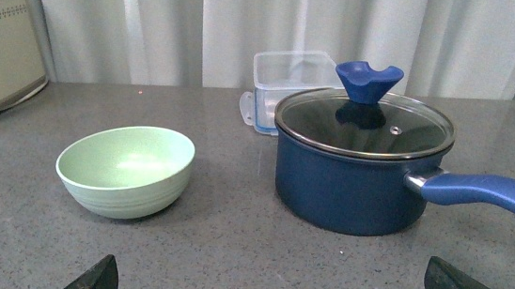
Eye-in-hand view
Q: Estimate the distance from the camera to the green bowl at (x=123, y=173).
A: Maybe 16.3 inches.
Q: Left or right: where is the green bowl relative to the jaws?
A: Left, judging by the image.
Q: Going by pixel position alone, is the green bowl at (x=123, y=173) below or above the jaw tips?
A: In the photo, the green bowl at (x=123, y=173) is above the jaw tips.
